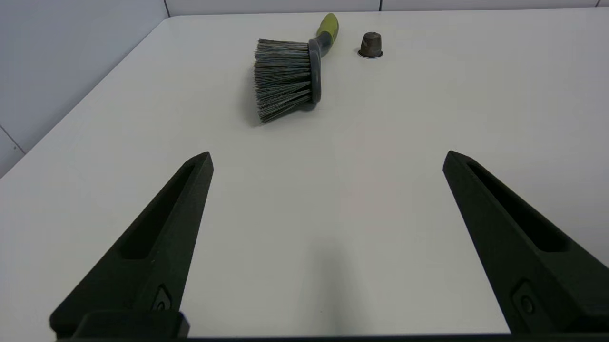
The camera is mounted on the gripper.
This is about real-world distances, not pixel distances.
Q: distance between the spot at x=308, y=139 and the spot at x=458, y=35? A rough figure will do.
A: 37 cm.
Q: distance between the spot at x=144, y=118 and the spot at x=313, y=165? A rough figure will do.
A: 20 cm.
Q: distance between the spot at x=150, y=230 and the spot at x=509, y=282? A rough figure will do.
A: 10 cm.
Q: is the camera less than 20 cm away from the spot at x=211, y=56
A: No.
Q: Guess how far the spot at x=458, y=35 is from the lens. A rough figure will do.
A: 49 cm.
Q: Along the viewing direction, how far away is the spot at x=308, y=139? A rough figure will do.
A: 30 cm.
